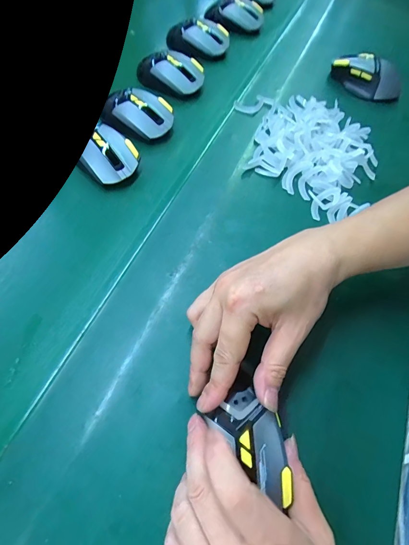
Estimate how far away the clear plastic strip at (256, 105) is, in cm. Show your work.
Edge pixels: (235, 110), (274, 101)
True span ≈ 6.3 cm
Apparent span = √((274 - 235)² + (110 - 101)²) = 40 px
Focal length ≈ 310 px
Depth = focal length × true span / apparent span = 310 × 6.3 / 40 = 48.8 cm
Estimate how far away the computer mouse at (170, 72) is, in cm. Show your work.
Edge pixels: (139, 63), (203, 84)
True span ≈ 11.1 cm
Apparent span = √((203 - 139)² + (84 - 63)²) = 67 px
Depth = focal length × true span / apparent span = 310 × 11.1 / 67 = 51.4 cm
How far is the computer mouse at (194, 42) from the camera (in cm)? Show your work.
Edge pixels: (168, 30), (229, 46)
True span ≈ 11.8 cm
Apparent span = √((229 - 168)² + (46 - 30)²) = 63 px
Depth = focal length × true span / apparent span = 310 × 11.8 / 63 = 58.1 cm
